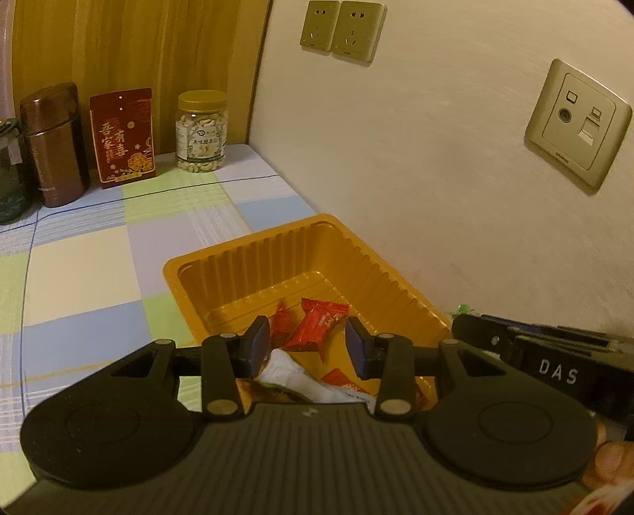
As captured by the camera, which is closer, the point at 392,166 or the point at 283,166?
the point at 392,166

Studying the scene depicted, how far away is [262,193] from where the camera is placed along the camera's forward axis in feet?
1.632

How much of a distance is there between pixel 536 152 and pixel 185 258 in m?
0.340

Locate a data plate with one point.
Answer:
[576,129]

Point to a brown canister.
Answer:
(54, 144)

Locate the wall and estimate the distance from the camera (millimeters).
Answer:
(436, 178), 295 millimeters

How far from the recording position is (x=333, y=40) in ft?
1.145

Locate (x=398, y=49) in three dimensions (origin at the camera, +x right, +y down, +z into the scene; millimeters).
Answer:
(106, -236, 279)

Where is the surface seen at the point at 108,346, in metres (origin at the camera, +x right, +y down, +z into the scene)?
(-0.204, 0.099, 0.243)

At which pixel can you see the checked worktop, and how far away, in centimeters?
(87,277), 29.6 centimeters

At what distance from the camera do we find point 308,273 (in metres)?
0.377

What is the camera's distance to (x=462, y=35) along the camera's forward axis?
0.687 feet

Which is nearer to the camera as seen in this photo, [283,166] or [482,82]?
[482,82]

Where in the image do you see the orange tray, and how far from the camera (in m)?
(253, 261), 0.317 m

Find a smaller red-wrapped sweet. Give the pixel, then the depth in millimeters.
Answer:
(280, 323), 307 millimeters

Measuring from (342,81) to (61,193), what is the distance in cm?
48.3

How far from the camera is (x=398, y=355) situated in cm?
8.6

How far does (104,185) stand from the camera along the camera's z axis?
42.1 centimetres

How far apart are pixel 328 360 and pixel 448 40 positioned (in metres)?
0.360

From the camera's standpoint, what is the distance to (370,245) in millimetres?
406

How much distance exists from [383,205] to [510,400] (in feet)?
1.095

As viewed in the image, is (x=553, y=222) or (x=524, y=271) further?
(x=524, y=271)

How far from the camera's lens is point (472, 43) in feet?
0.673
